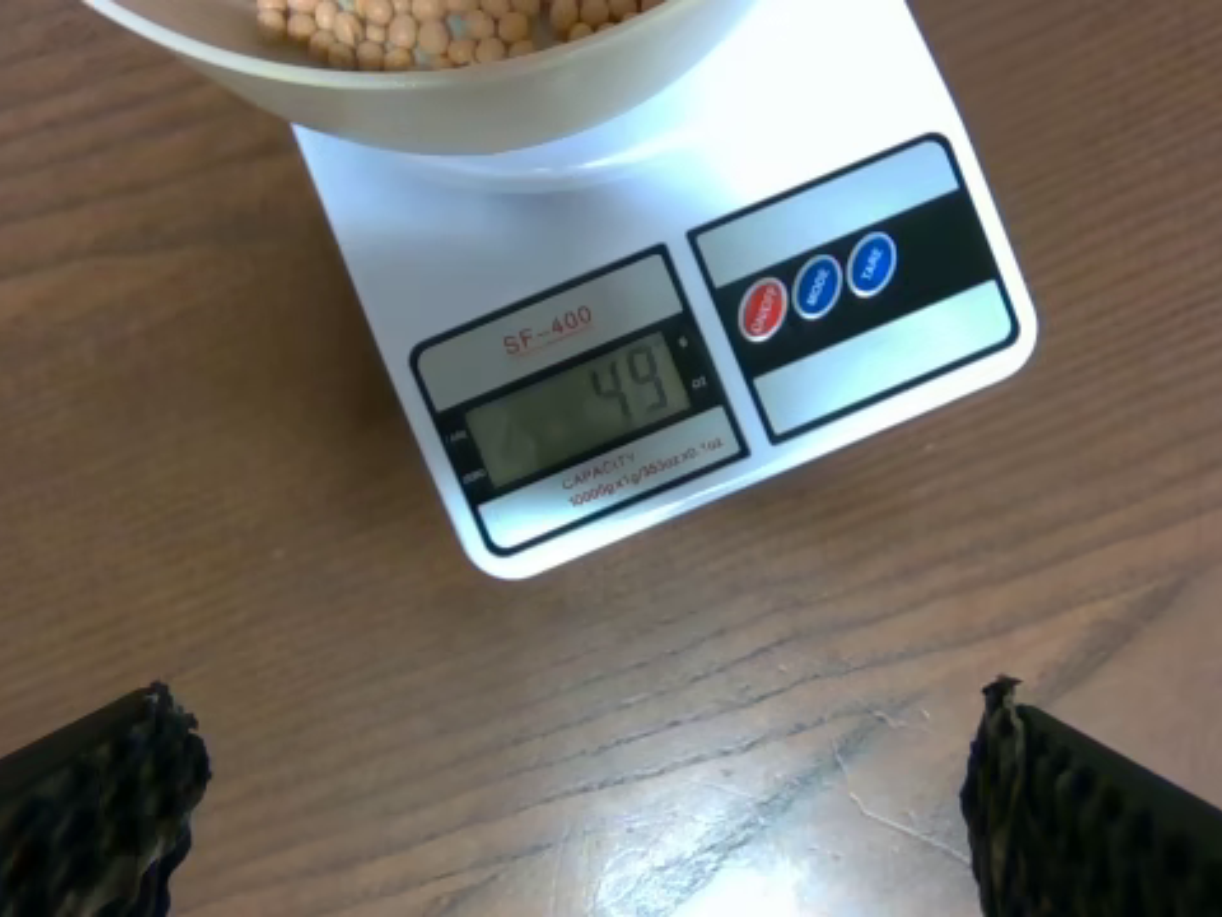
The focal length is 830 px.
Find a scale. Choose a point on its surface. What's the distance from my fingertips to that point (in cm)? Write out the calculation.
Where the fingertips would meet: at (581, 752), depth: about 9.5 cm
Scale: at (688, 291), depth: about 19.8 cm
Forward = object depth - fingertip depth = 19.8 - 9.5 = 10.3 cm
Right of the fingertips: about 2.5 cm
Down from the fingertips: about -7.4 cm
Straight-line distance = sqrt(forward^2 + right^2 + down^2) = sqrt(10.3^2 + 2.5^2 + (-7.4)^2) = 12.9 cm
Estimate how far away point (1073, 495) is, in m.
0.211
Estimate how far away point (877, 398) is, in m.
0.200
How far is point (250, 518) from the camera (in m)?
0.218
